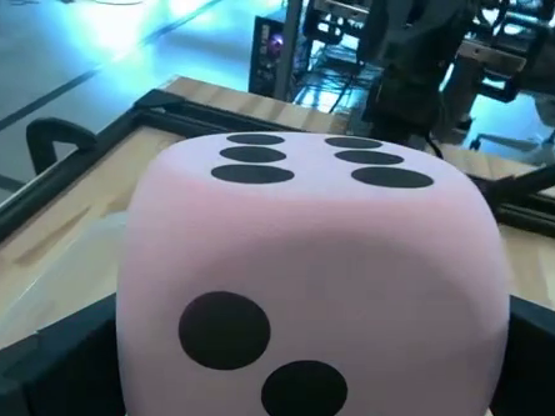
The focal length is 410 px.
I need to know whether the pink die is less than 10 centimeters from the hand's fingertips. Return JSON.
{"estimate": true}
